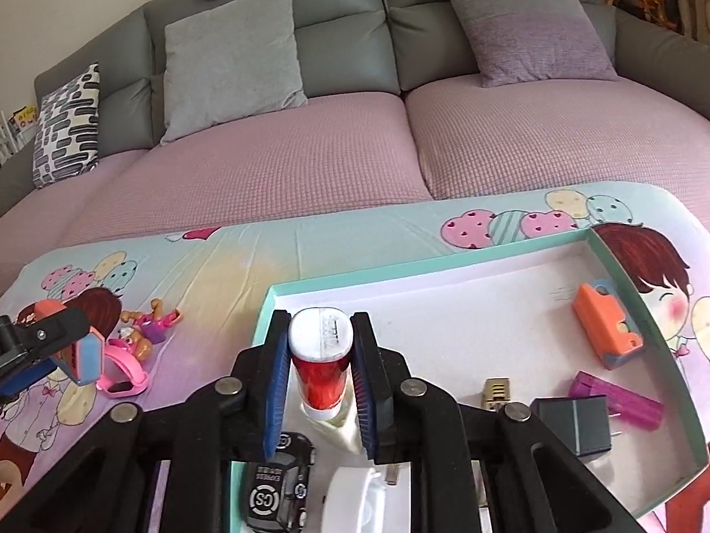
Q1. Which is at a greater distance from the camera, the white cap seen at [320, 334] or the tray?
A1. The tray.

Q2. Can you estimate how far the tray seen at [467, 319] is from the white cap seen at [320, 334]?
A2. 182 millimeters.

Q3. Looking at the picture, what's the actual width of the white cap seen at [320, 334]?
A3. 19 millimeters.

